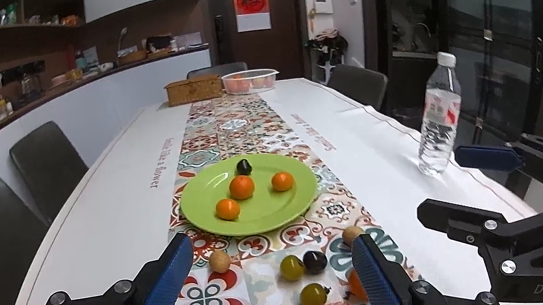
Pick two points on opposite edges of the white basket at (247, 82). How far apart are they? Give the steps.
Actual size ~ 23.6 cm
Edge pixels: (223, 84), (275, 79)
Size in the image = sqrt((275 - 223)**2 + (84 - 79)**2) = 52 px
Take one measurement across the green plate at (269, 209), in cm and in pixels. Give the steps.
Actual size ~ 21.0 cm
Edge pixels: (181, 199), (315, 190)
Size in the image = sqrt((315 - 181)**2 + (199 - 190)**2) = 134 px
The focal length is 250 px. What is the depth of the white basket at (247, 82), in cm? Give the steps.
Distance = focal length * actual size / size in the image = 250 * 23.6 / 52 = 113.5 cm
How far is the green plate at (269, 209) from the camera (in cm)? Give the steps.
Distance = focal length * actual size / size in the image = 250 * 21.0 / 134 = 39.2 cm
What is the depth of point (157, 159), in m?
0.577
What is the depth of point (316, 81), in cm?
235.8
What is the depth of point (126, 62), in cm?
175.0
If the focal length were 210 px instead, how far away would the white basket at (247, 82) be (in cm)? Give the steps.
Distance = focal length * actual size / size in the image = 210 * 23.6 / 52 = 95.3 cm
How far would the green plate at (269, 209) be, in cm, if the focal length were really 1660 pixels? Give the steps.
Distance = focal length * actual size / size in the image = 1660 * 21.0 / 134 = 260.1 cm
